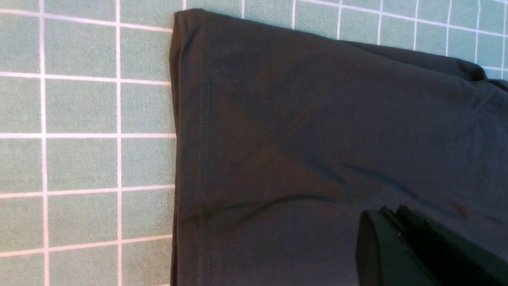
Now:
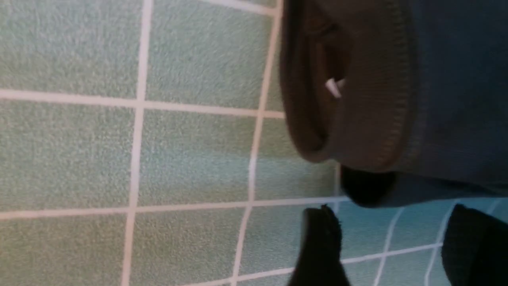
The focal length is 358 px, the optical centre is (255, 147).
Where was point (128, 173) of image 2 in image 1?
out of view
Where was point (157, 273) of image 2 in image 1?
out of view
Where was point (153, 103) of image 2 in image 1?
out of view
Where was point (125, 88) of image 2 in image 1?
out of view
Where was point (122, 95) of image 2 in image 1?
out of view
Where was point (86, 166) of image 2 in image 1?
out of view
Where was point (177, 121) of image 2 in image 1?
out of view
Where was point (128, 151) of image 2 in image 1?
out of view
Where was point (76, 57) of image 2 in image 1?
out of view
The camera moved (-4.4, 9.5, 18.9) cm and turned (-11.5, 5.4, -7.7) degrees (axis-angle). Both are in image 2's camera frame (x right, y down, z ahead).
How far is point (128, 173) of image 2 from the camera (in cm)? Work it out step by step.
Same point in image 1: out of view, so can't triangulate
Depth by eye ~ 13.8 cm
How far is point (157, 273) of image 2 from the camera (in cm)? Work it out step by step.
Same point in image 1: out of view, so can't triangulate
Depth by eye ~ 15.6 cm
